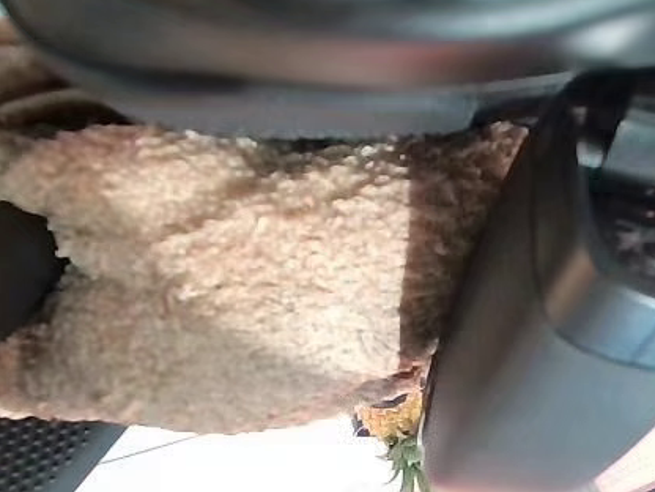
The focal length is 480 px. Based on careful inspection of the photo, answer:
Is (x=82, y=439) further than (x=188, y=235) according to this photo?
Yes

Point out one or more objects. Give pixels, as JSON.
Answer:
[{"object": "cloth", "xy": [230, 290]}]

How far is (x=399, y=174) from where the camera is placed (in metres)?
0.075

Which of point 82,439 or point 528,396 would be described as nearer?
point 528,396

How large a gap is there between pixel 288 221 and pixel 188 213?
17 millimetres

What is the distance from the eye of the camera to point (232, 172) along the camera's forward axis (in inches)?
3.15

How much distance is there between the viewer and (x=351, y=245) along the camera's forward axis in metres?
0.076

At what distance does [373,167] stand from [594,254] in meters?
0.036

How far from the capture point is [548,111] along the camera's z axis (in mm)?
62

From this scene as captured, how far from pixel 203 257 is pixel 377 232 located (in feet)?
0.095

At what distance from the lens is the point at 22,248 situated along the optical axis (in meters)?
0.094

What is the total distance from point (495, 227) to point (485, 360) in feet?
0.068

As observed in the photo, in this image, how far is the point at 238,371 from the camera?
8.5 cm

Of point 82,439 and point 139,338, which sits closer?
point 139,338

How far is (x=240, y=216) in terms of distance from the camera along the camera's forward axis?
3.14 inches

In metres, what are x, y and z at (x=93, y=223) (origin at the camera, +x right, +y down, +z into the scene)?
(-0.038, -0.003, 0.088)

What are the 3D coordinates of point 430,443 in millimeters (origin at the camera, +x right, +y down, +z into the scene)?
(21, 40, 90)

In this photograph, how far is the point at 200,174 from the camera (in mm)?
81
